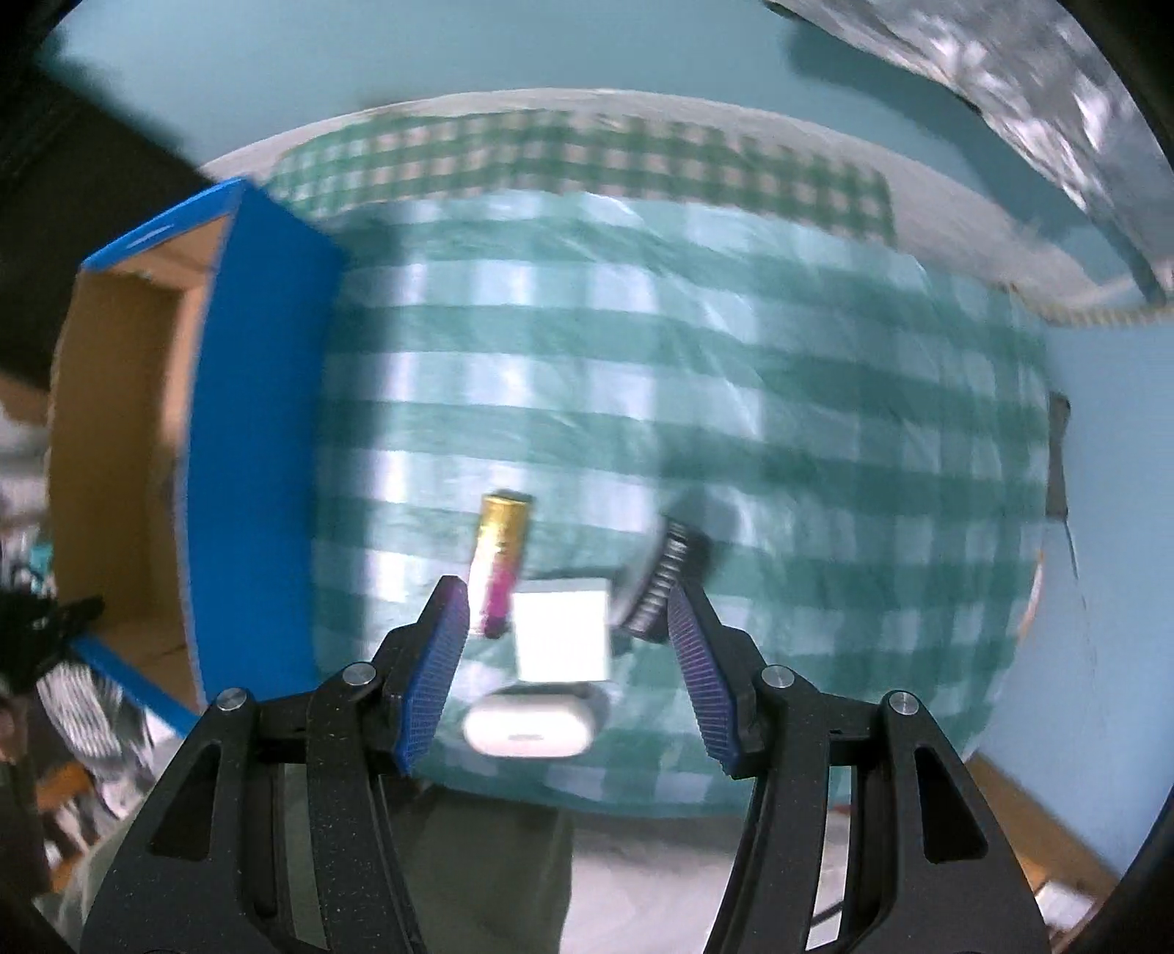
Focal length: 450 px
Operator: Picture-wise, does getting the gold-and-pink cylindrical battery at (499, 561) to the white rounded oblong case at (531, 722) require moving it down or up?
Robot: Down
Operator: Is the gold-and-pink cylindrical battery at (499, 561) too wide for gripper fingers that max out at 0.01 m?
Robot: Yes
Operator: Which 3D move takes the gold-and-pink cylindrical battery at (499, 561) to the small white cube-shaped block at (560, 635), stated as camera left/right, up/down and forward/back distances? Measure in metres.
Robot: Right: 0.033 m, down: 0.034 m, back: 0.020 m
